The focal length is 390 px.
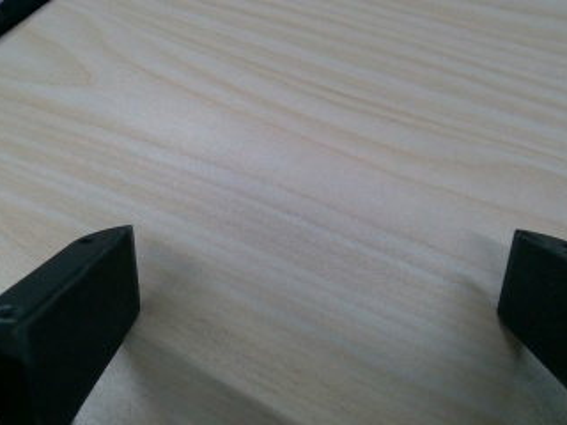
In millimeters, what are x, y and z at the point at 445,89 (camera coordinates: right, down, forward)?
(56, -42, 132)

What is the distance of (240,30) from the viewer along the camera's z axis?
0.476ft

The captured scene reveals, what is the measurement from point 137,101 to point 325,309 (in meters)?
0.091

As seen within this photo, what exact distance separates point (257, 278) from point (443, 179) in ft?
0.205

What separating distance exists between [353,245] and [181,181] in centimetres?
5.3

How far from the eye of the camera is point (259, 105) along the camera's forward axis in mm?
128

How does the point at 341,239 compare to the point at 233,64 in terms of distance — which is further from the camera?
the point at 233,64

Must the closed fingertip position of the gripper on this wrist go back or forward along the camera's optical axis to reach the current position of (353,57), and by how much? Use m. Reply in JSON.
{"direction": "forward", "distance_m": 0.027}

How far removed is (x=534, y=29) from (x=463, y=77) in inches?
1.65

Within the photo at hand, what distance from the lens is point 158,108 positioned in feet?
0.416

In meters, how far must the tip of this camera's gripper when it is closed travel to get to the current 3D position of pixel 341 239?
0.011

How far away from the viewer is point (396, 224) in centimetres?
10.8

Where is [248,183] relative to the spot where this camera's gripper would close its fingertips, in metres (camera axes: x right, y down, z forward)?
(-0.018, -0.015, 0.001)

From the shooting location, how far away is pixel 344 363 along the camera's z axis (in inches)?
3.57

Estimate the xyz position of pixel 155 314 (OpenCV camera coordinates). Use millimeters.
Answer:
(-32, 25, 95)

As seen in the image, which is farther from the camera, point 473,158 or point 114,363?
point 473,158

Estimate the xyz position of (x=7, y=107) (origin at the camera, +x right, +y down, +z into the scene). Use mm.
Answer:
(-92, -35, 127)

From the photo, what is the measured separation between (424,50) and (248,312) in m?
0.113

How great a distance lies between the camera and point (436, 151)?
12.0 cm

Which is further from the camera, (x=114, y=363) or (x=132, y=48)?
(x=132, y=48)

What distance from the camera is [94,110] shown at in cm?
12.6

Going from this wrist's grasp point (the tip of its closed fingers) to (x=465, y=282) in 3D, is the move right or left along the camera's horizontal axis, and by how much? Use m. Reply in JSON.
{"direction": "right", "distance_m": 0.040}

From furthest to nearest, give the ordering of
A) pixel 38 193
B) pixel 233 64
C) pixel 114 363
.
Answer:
pixel 233 64, pixel 38 193, pixel 114 363

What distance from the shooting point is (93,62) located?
13.7 centimetres

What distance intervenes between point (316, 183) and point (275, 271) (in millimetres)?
30

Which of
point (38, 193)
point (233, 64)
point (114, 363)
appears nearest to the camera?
point (114, 363)

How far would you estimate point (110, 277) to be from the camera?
0.224 feet
